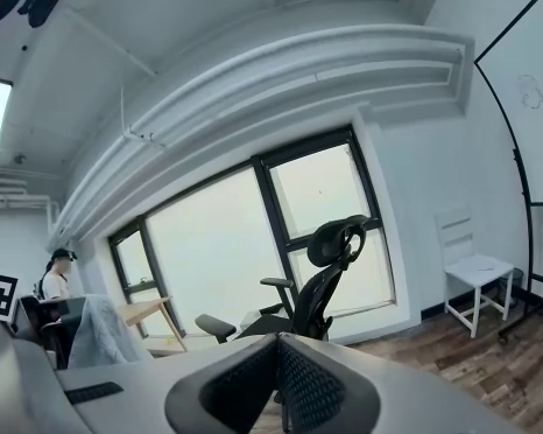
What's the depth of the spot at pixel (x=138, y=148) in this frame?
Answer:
around 127.0 cm
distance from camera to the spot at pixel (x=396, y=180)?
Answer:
around 112.8 cm
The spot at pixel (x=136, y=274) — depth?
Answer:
around 210.6 cm
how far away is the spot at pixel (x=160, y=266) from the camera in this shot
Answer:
around 199.0 cm
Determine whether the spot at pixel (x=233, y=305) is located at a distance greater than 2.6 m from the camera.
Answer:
no
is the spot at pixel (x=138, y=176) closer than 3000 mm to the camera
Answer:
yes
